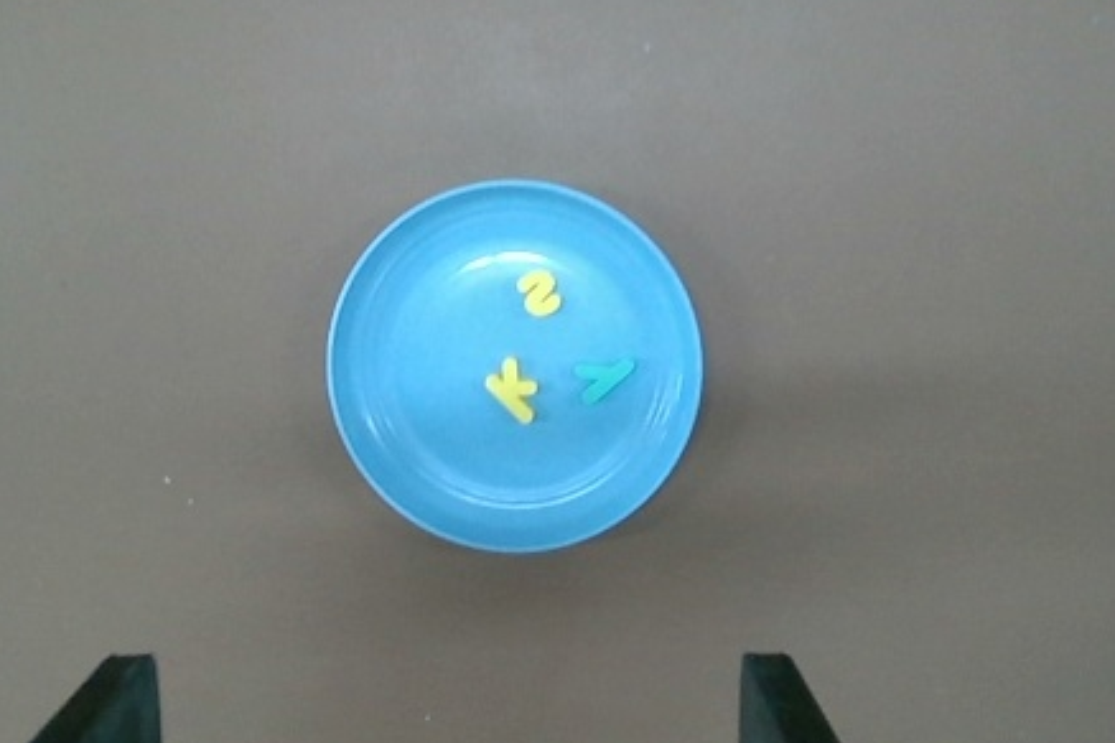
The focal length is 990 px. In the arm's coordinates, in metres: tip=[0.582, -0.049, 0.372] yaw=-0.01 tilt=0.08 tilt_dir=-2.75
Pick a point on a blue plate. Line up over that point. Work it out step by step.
Blue plate: at (515, 357)
Where the gripper would land: (548, 335)
Error right in the picture: about -0.018 m
Error up in the picture: about -0.011 m
Picture right, in the arm's axes = (cos(yaw), sin(yaw)) = (cos(-0.01), sin(-0.01)) = (1.000, -0.010)
Picture up, in the arm's axes = (-sin(yaw), cos(yaw)) = (0.010, 1.000)
Move = error right * picture right + error up * picture up = -0.018 * (1.000, -0.010) + (-0.011) * (0.010, 1.000) = (-0.018, -0.011) m
New position = tip + move = (0.582, -0.049) + (-0.018, -0.011) = (0.564, -0.060) m
Length of the move = sqrt((-0.018)^2 + (-0.011)^2) = 0.021 m
Already lined up (within 0.02 m)? 0.021 >= 0.02, so no
